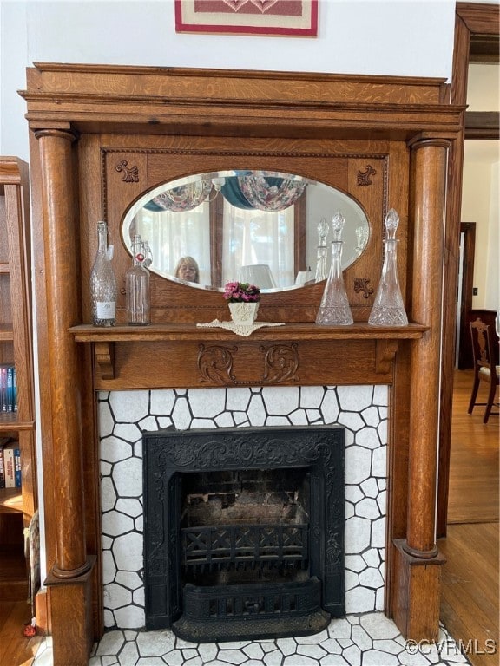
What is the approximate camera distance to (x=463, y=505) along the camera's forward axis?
3047 millimetres

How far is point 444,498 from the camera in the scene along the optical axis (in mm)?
2666

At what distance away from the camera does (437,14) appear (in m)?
1.86

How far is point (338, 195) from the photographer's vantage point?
1.85 m

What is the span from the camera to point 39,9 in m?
1.75

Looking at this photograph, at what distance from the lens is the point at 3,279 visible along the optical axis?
7.18 feet

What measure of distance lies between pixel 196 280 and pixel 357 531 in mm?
1162

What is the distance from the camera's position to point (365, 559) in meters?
1.99

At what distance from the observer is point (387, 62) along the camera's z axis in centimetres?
187

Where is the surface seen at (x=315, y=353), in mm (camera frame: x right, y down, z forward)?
(245, 76, 1879)

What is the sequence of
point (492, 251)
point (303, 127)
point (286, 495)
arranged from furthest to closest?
point (492, 251)
point (286, 495)
point (303, 127)

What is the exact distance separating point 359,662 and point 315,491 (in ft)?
1.93

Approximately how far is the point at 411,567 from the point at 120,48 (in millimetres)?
2161

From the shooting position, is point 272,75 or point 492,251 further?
point 492,251

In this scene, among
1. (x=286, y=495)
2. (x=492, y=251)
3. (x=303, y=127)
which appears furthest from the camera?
(x=492, y=251)

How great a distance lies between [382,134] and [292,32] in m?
0.50

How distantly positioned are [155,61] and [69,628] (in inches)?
80.0

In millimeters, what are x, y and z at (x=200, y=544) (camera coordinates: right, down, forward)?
(-193, 816, 1938)

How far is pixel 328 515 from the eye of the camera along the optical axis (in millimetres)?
1936

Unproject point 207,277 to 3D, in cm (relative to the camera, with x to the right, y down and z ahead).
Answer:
(-16, -20, 183)

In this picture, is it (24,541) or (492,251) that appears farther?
(492,251)

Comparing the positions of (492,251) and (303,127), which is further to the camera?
(492,251)

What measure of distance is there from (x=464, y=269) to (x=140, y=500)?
6283 millimetres
